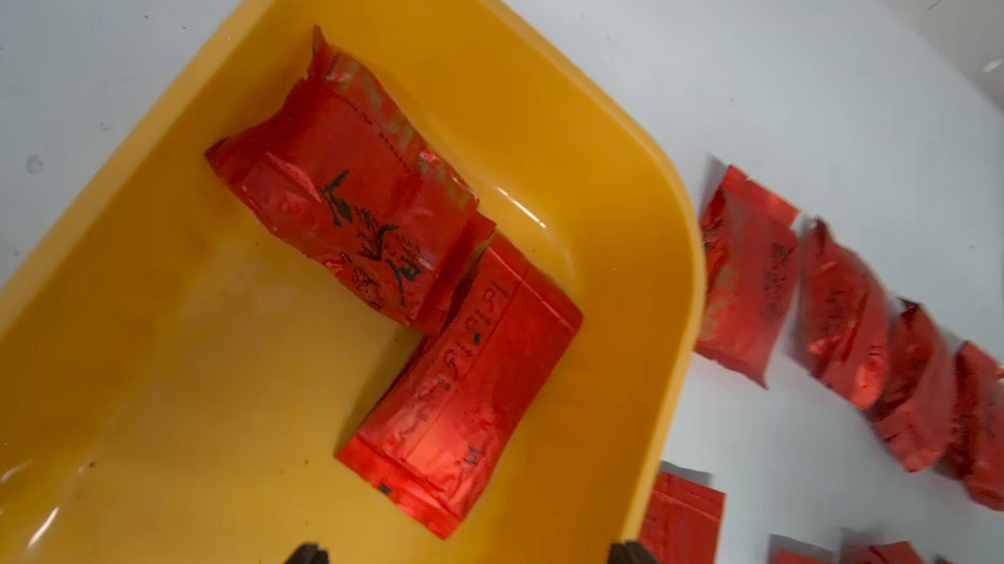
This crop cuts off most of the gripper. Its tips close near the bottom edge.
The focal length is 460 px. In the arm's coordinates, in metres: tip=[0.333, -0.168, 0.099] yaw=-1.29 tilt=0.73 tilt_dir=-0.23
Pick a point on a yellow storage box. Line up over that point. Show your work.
Yellow storage box: pixel (108, 396)
Where the gripper would land: (385, 483)
Error right in the picture ≈ -0.087 m
Error up in the picture ≈ 0.031 m
Picture right, in the arm's axes = (cos(yaw), sin(yaw)) = (cos(-1.29), sin(-1.29)) = (0.277, -0.961)
Picture up, in the arm's axes = (-sin(yaw), cos(yaw)) = (0.961, 0.277)
Move = error right × picture right + error up × picture up = -0.087 × (0.277, -0.961) + 0.031 × (0.961, 0.277) = (0.006, 0.092) m
Target = tip + move = (0.333, -0.168) + (0.006, 0.092) = (0.339, -0.076) m
Distance to move = √(0.006² + 0.092²) = 0.092 m
Lined up already (within 0.02 m)? 0.092 ≥ 0.02, so no
